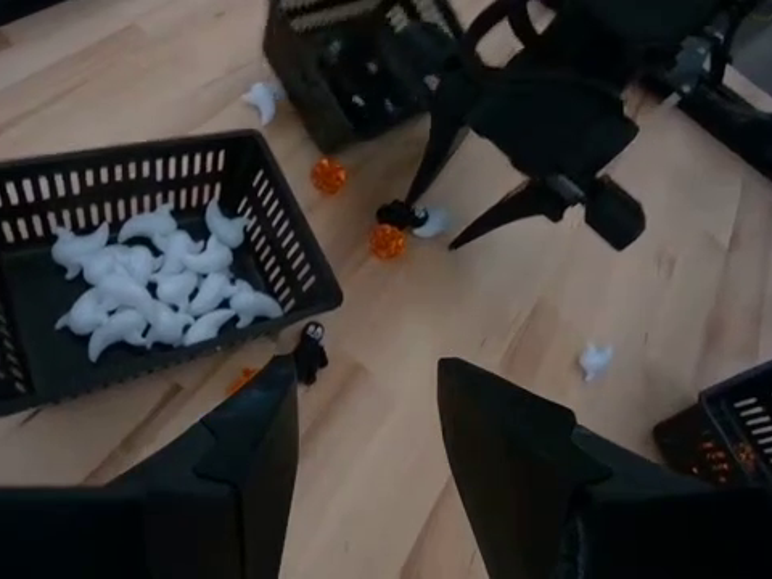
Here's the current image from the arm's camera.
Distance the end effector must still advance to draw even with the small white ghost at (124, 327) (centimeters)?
13.6
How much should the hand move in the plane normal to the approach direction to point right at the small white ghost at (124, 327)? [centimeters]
11.1 to the left, 4.7 down
